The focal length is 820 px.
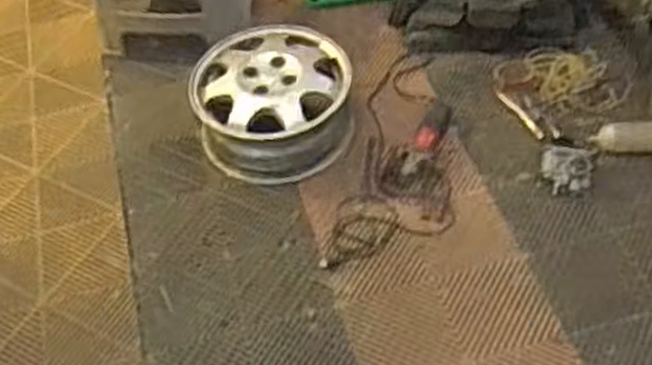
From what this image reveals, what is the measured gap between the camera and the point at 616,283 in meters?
1.655

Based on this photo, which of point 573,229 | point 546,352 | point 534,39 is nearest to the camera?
point 546,352

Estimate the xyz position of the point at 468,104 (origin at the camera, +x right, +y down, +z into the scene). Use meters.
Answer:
(0.343, -0.189, 1.999)

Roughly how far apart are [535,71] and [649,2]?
361 mm

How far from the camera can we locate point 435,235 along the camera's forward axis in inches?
69.45

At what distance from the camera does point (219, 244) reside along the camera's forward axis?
1.807 m

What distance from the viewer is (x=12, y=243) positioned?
1.855 metres

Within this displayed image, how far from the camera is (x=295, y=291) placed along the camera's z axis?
1708mm

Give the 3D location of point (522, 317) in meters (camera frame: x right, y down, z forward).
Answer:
(0.387, 0.265, 1.628)

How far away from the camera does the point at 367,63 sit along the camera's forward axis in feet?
6.845

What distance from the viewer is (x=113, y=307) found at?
1.712m

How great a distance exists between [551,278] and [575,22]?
0.829 meters

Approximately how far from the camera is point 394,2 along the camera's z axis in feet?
7.469

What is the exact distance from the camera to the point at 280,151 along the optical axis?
196.9cm

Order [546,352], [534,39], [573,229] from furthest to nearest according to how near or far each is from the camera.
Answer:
[534,39] > [573,229] > [546,352]

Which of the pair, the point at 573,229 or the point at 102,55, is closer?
the point at 573,229

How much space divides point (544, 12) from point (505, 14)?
100 millimetres

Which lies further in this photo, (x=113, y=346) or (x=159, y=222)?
(x=159, y=222)

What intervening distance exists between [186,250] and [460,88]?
77.7 centimetres

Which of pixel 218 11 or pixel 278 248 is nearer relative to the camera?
pixel 278 248

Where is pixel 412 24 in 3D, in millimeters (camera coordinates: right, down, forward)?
(226, -414, 2161)

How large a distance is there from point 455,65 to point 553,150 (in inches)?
13.69

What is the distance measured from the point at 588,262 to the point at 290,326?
2.049 feet
